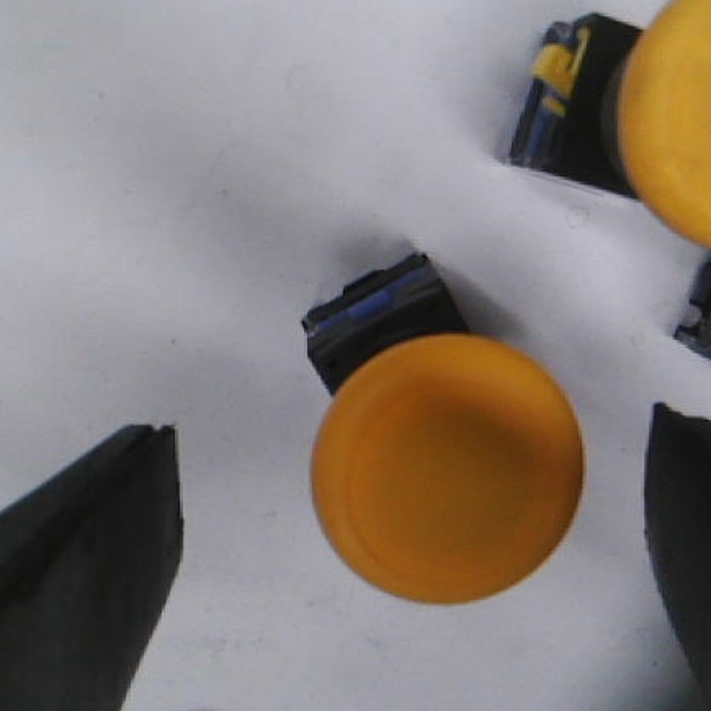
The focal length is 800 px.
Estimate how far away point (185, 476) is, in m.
0.184
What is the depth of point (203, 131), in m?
0.172
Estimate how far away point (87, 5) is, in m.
0.165
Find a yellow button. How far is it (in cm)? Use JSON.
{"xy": [448, 456], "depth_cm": 10.9}
